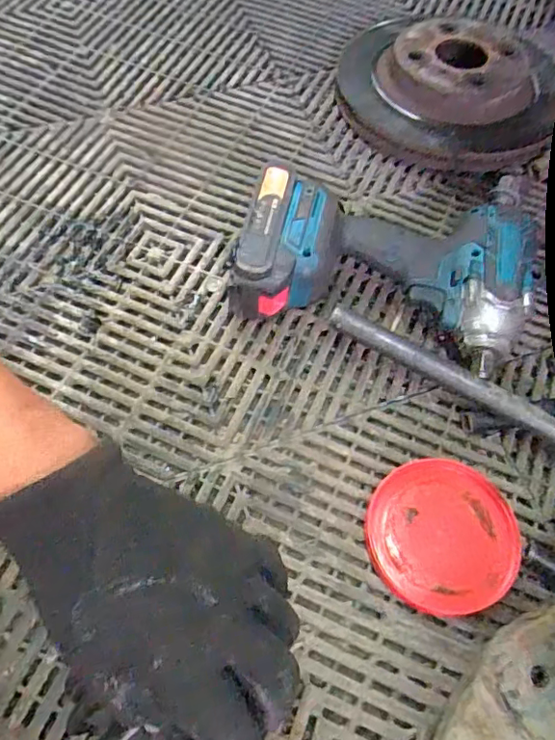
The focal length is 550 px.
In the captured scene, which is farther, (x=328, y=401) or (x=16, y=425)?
(x=328, y=401)

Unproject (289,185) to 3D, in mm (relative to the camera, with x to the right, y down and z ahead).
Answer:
(9, -141, 420)

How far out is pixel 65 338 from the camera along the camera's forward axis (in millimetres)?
445

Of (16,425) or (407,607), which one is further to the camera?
(407,607)

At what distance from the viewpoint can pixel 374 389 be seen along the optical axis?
1.438ft

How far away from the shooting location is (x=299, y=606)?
36.2cm

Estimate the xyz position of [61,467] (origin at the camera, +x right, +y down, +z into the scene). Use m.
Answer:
(-0.091, 0.041, 0.232)

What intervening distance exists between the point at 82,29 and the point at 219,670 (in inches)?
26.31

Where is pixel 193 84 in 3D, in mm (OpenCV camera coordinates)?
(-90, -306, 590)

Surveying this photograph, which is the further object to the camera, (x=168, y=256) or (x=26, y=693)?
(x=168, y=256)

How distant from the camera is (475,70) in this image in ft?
1.74

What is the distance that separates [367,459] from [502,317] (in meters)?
0.14

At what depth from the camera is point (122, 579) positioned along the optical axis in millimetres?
218

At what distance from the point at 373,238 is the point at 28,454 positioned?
0.31 metres

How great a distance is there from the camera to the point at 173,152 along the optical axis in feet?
1.78

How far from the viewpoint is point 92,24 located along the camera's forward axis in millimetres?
619

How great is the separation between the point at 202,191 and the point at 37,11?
0.33 meters

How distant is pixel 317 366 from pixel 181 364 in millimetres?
109

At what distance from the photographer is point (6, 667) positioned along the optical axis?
34.0 cm

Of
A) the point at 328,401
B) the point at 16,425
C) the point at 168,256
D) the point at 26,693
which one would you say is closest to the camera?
the point at 16,425

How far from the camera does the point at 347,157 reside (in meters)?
0.55

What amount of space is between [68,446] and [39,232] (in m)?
0.31

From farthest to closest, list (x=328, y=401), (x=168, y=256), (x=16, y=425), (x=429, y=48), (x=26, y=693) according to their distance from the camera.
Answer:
(x=429, y=48)
(x=168, y=256)
(x=328, y=401)
(x=26, y=693)
(x=16, y=425)
